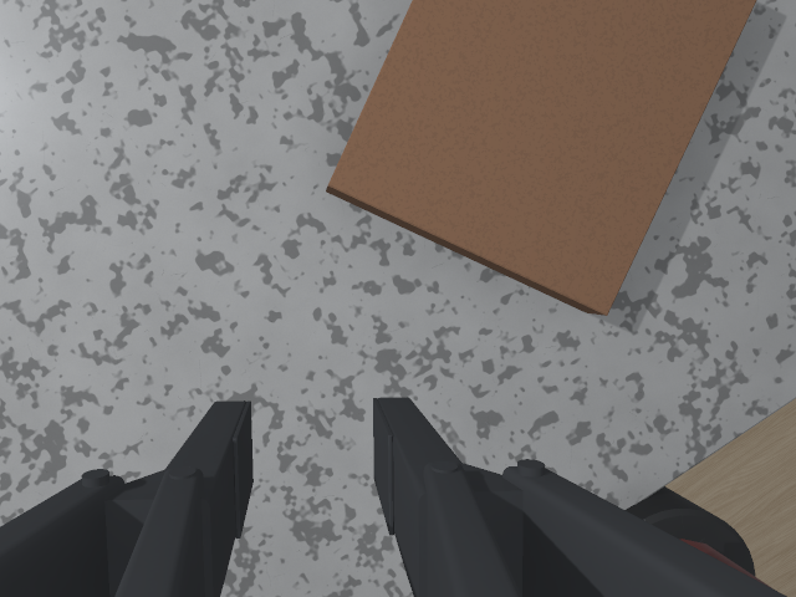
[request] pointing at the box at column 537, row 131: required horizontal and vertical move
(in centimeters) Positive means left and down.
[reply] (-12.4, -11.4)
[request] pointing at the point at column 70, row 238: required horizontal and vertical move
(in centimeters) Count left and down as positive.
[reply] (14.0, -5.6)
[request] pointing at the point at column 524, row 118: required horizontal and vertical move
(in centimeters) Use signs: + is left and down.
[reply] (-11.7, -12.1)
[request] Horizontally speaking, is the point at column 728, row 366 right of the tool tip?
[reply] Yep.
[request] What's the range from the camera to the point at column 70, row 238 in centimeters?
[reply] 36.0
